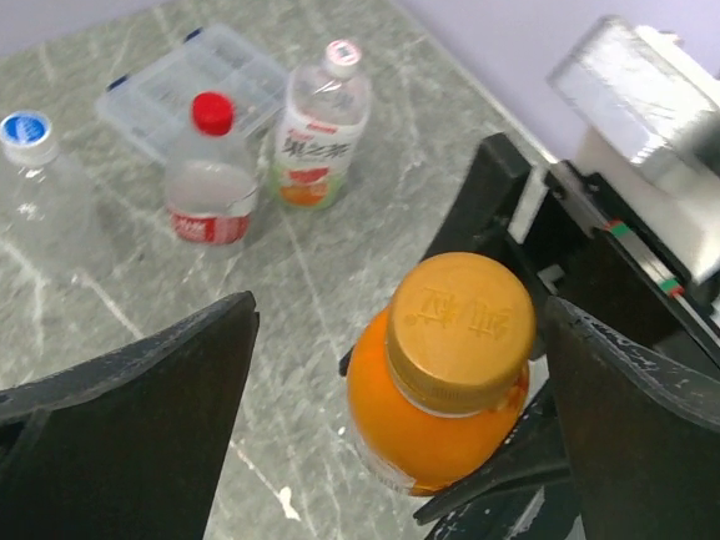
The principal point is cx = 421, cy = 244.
Query: With axes x forward, y right, z down, give the vector in millimeters that goes from the camera to the white-labelled bottle.
Result: 513, -97, -109
